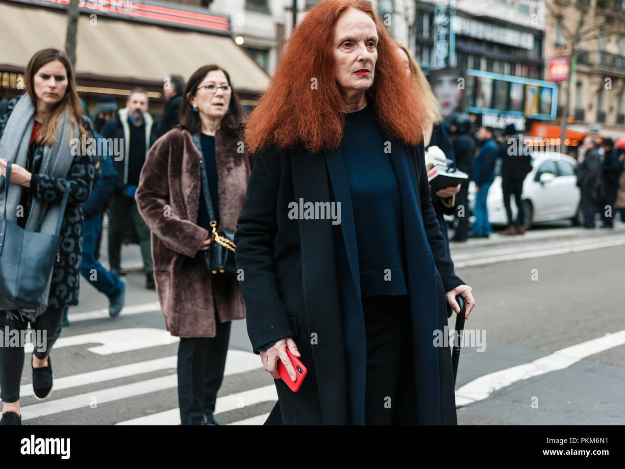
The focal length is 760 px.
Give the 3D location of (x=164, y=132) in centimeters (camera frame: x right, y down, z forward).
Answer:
(-150, -104, 773)

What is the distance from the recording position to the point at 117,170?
28.8 feet

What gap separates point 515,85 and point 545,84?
3461 mm

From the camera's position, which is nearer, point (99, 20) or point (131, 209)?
point (131, 209)

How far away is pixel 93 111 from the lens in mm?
15552

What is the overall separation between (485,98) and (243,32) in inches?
638

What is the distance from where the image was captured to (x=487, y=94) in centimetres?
3532

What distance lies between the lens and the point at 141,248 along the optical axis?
28.9ft

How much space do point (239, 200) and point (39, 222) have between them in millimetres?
1138

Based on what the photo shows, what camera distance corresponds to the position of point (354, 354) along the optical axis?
242cm

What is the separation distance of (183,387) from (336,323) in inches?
75.5

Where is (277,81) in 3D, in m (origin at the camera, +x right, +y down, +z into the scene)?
(-0.12, -0.52, 2.60)

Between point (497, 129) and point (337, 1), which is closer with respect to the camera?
point (337, 1)

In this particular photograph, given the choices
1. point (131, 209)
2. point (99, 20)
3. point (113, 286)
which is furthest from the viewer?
point (99, 20)

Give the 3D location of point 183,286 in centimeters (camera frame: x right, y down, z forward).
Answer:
(-70, 28, 412)

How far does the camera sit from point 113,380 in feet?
17.5

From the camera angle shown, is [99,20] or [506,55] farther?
[506,55]

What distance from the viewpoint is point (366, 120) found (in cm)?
261

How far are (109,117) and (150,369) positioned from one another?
15.8ft

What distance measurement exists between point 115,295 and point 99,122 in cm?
315

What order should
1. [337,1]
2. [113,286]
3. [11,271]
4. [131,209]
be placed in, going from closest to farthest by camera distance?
[337,1] < [11,271] < [113,286] < [131,209]

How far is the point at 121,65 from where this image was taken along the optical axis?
15543mm
